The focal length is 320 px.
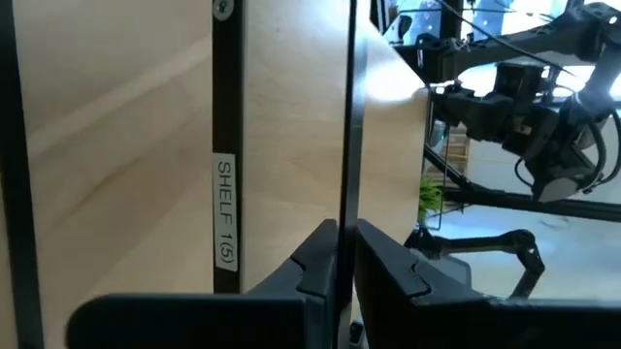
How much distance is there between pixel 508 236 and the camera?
957 millimetres

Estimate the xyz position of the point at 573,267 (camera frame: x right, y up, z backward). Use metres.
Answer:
(2.554, -0.878, -3.046)

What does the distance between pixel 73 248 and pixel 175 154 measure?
0.09m

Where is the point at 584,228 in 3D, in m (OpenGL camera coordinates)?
(2.653, -0.496, -3.039)

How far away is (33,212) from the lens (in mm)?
168

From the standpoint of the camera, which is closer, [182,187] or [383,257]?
[383,257]

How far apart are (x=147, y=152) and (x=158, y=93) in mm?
44

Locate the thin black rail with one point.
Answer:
(345,218)

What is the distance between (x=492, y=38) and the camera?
61.8 centimetres

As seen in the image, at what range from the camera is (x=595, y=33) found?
1.826ft

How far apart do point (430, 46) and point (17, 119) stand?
655 mm

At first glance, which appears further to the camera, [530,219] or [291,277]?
[530,219]

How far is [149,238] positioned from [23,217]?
0.264ft

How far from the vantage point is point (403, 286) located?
2.42 inches

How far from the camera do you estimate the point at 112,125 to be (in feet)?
0.66

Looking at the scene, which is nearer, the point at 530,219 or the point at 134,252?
the point at 134,252

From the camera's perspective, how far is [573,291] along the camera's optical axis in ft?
9.93

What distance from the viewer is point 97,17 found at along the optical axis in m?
0.19
